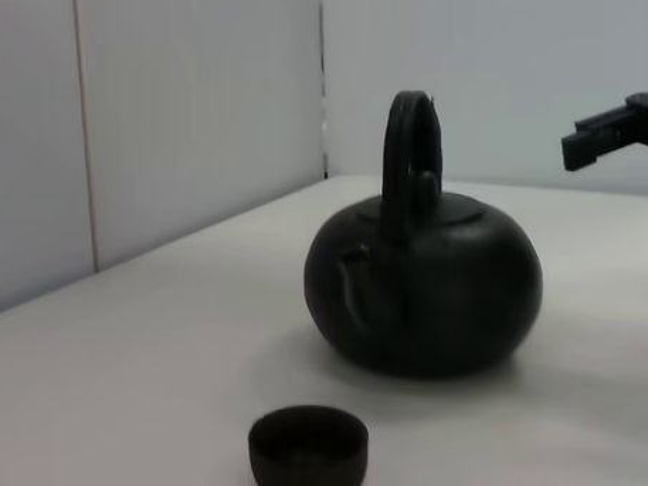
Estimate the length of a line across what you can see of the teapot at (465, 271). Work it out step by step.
True size: about 11.7 cm
Endpoints: (349, 205), (536, 312)
Apparent size = sqrt((536 - 349)^2 + (312 - 205)^2) = 215 px
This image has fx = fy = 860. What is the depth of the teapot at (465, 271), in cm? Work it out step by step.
Depth = focal length * true size / apparent size = 860 * 11.7 / 215 = 46.8 cm
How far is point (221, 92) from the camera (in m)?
0.84
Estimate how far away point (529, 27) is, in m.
0.87
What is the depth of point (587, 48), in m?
0.85
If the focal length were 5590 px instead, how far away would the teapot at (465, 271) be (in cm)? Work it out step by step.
Depth = focal length * true size / apparent size = 5590 * 11.7 / 215 = 304.2 cm
